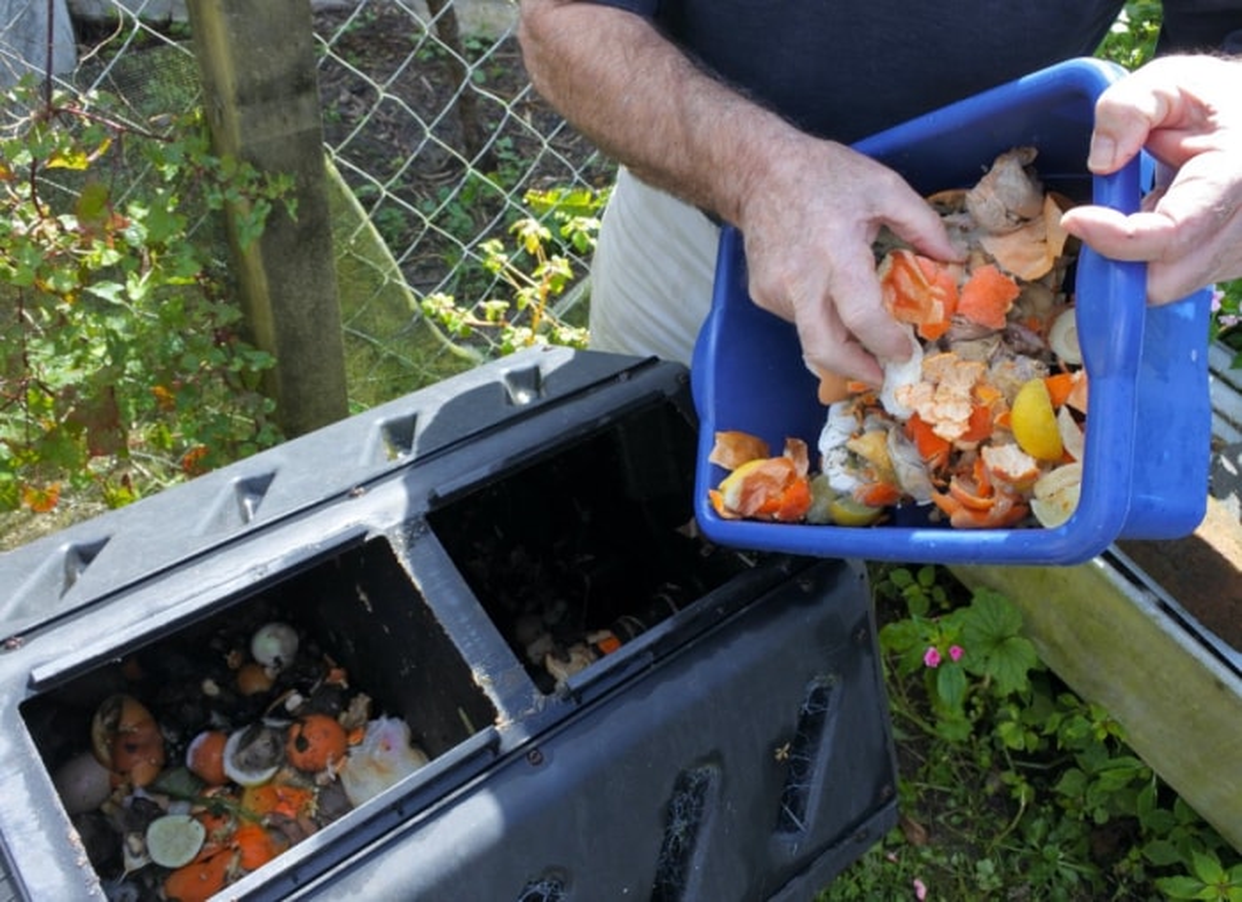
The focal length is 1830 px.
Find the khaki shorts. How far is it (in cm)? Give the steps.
Position in the image: (652, 274)
Edge pixels: (648, 354), (653, 189)
Span in the image = √((653 − 648)² + (354 − 189)²) = 165 px
Real span ≈ 14.8 cm
Distance from the camera = focal length × real span ÷ span in the image = 1830 × 14.8 ÷ 165 = 164.1 cm
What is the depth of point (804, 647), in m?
1.251
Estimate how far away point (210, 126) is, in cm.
157.4
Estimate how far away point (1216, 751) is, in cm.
155.4
